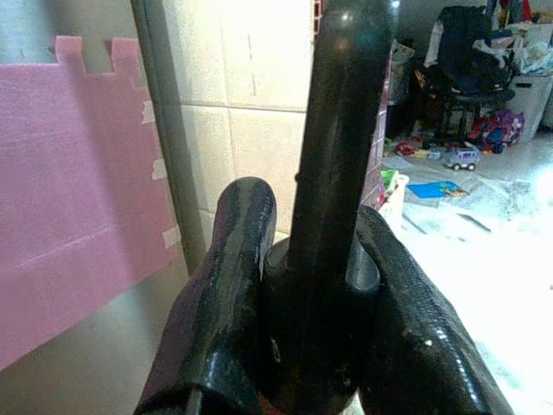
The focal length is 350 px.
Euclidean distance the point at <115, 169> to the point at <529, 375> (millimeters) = 1099
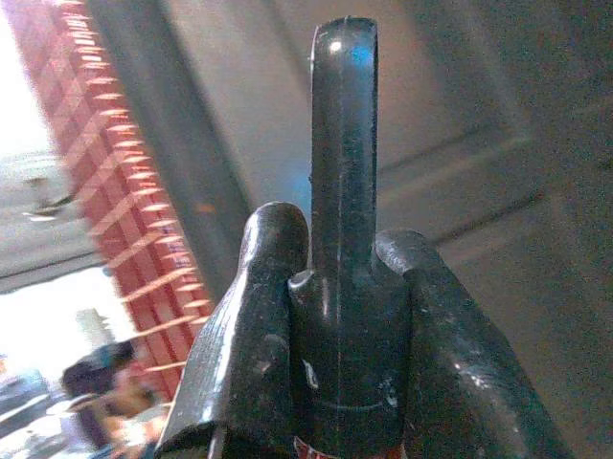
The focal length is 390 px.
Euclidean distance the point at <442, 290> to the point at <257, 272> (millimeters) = 33
